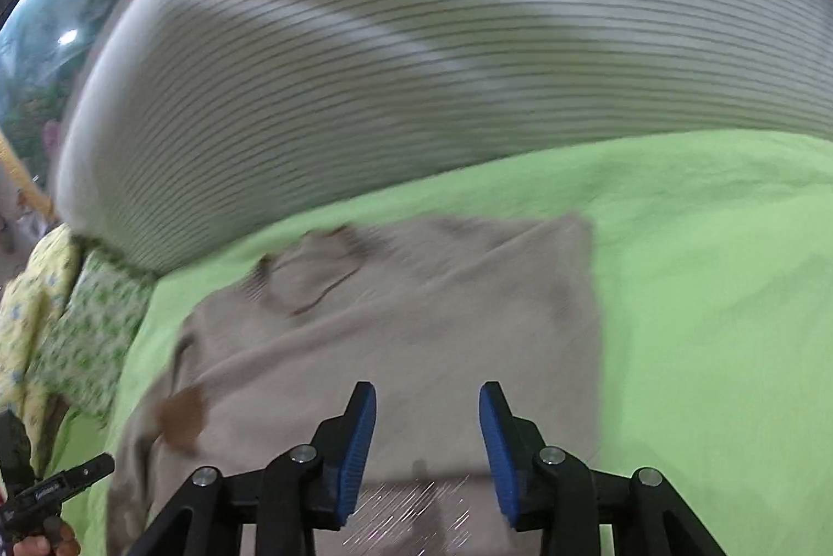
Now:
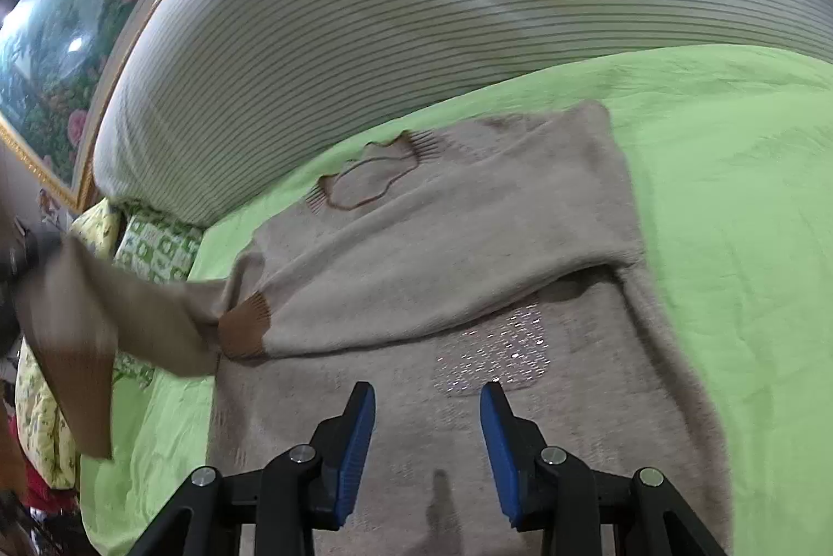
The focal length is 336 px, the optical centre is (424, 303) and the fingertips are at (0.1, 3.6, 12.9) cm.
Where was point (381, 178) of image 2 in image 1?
[317, 281]
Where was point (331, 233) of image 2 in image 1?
[263, 340]
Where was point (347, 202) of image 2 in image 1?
[280, 304]
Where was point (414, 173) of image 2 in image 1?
[353, 280]
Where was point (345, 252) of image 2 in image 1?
[273, 367]
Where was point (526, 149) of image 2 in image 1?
[484, 272]
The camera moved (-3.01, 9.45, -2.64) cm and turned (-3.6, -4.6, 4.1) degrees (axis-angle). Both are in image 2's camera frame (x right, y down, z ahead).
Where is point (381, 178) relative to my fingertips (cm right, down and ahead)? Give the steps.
In image 1: (317, 281)
Lens distortion: too large to triangulate
Estimated depth: about 33.0 cm
Right of the camera: about -4.5 cm
Down from the camera: about -13.1 cm
Offset = (right, down, depth) - fingertips = (-4.5, -13.1, 33.0) - (0.1, 3.6, 12.9) = (-4.6, -16.7, 20.1) cm
If I closed now, would that point be between the fingertips? no
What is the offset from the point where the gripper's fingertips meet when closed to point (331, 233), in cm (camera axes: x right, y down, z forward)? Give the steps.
In image 1: (263, 340)
Lens distortion: small
Without the rotation = (263, 340) rotated by (3.6, 4.6, -4.1) degrees = (298, 328)
Parallax in y = 328 - 233 = 95 px
Pixels from centre = 328 - 303 = 25 px
Depth = (focal length * move down - pixels from centre * move ahead) / parallax = (336 * 9.45 - 25 * (-2.64)) / 95 = (3175.2 - (-66)) / 95 = 3241.2 / 95 = 34.1 cm
Right of the camera: about -9.8 cm
Down from the camera: about -7.5 cm
Offset = (right, down, depth) - fingertips = (-9.8, -7.5, 34.1) - (0.1, 3.6, 12.9) = (-9.9, -11.1, 21.2) cm
If I closed now, would that point be between the fingertips? no
